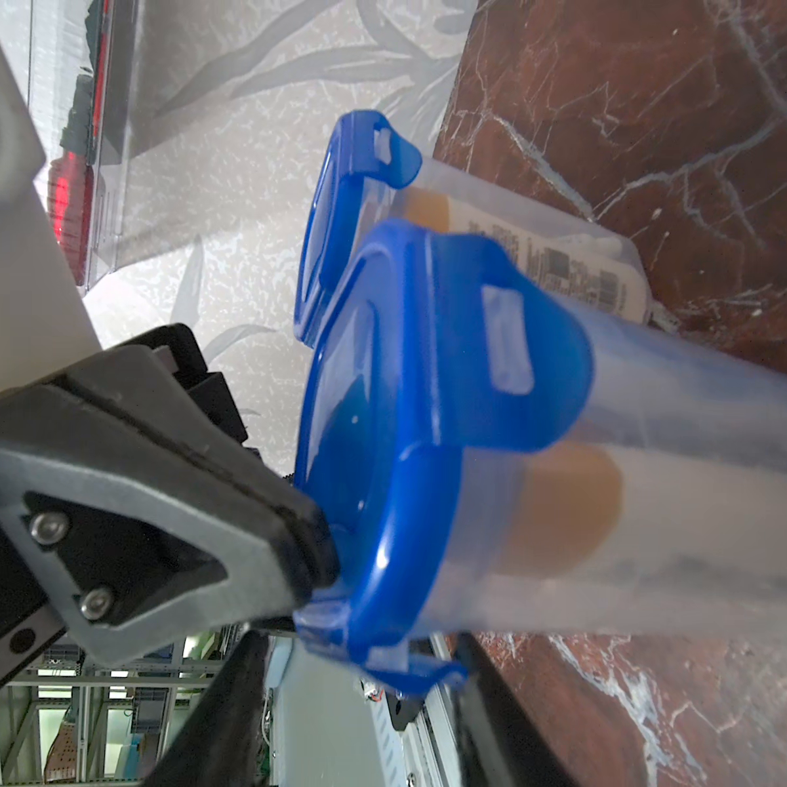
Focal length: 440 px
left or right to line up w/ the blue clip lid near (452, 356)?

right

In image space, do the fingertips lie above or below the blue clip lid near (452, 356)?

below

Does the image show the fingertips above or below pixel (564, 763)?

above

